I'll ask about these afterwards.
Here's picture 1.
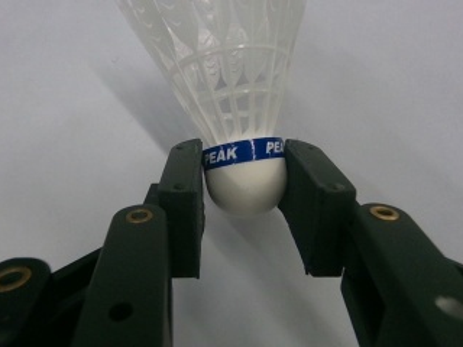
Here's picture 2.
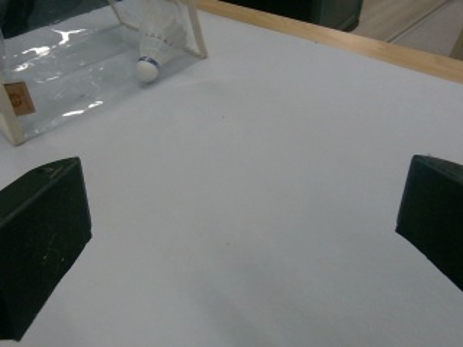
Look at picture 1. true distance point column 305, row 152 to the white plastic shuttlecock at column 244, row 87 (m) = 0.028
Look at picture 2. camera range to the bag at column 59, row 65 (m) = 0.418
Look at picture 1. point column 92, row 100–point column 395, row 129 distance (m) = 0.136
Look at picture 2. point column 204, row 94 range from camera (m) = 0.351
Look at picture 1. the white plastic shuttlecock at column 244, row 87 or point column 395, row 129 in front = white plastic shuttlecock at column 244, row 87
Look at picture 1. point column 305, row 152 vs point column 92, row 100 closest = point column 305, row 152
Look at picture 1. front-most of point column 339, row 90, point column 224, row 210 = point column 224, row 210
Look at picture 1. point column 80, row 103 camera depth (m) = 0.140
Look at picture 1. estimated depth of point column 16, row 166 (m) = 0.129
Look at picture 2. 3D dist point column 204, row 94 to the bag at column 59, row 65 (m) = 0.222
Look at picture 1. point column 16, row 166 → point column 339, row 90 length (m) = 0.146
